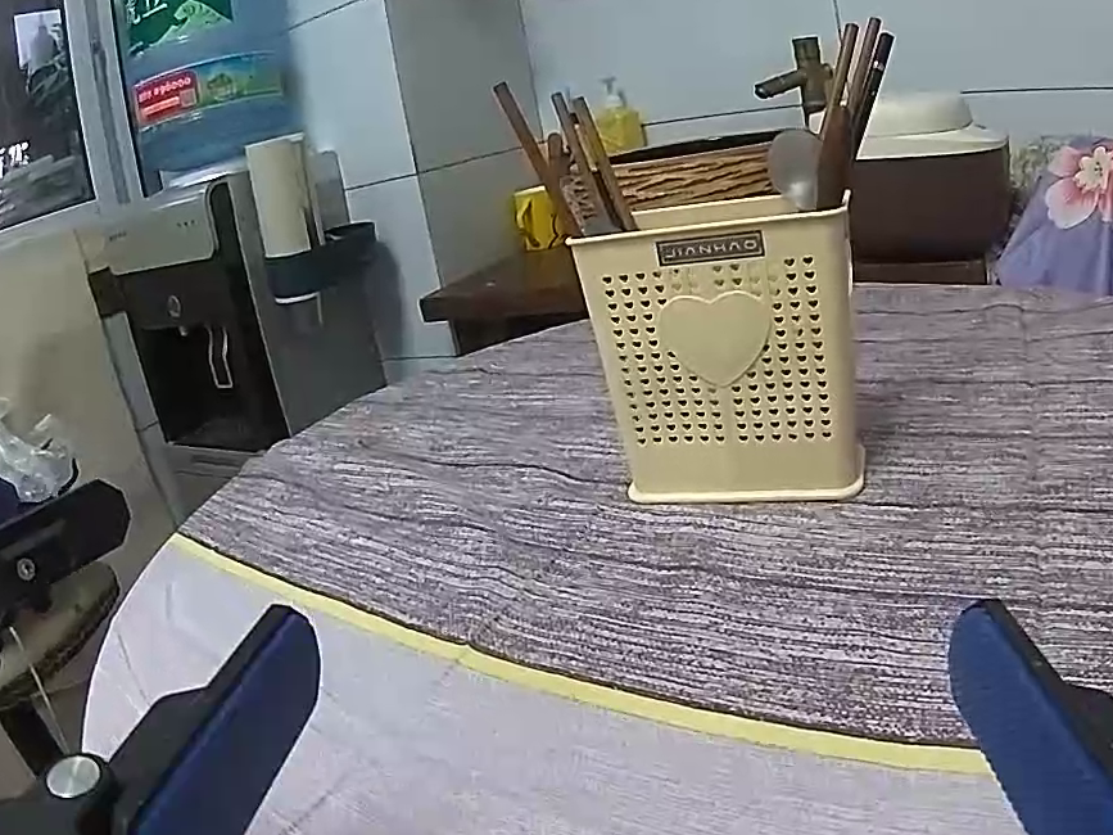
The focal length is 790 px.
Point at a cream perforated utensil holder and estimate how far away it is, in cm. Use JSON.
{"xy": [720, 311], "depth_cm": 39.2}
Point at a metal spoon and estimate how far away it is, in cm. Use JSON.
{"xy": [792, 159], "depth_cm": 40.6}
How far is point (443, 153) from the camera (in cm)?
121.9
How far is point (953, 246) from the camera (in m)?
0.845
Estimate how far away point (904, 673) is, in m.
0.279
